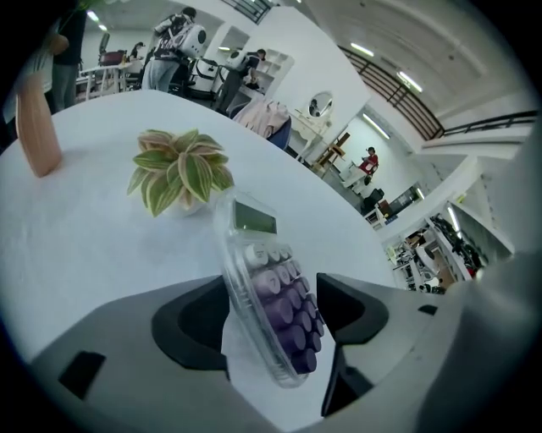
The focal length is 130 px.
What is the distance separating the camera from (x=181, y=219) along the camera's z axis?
10.8 cm

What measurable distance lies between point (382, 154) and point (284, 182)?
196.18 inches

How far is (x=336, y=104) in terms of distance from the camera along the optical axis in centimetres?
190.5

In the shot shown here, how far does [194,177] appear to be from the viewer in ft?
0.23

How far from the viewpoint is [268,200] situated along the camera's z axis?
20.2cm

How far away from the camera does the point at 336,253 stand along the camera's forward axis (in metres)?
0.23

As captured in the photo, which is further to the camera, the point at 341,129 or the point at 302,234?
the point at 341,129

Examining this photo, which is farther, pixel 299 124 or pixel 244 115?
pixel 299 124

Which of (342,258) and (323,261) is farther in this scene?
(342,258)

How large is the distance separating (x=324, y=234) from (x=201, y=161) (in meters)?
0.24

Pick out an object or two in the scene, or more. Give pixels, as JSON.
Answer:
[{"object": "calculator", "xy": [272, 296]}]

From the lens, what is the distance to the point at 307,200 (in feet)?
0.93

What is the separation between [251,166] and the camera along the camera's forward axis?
242mm

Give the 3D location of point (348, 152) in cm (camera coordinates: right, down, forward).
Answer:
(255.7, -214.0, 371.9)

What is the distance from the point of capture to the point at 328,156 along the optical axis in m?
2.13

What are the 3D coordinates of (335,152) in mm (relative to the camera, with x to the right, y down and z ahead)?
(1130, -1137, 2036)

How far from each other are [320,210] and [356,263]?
5.92 inches

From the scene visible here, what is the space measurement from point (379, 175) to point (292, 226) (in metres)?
5.01
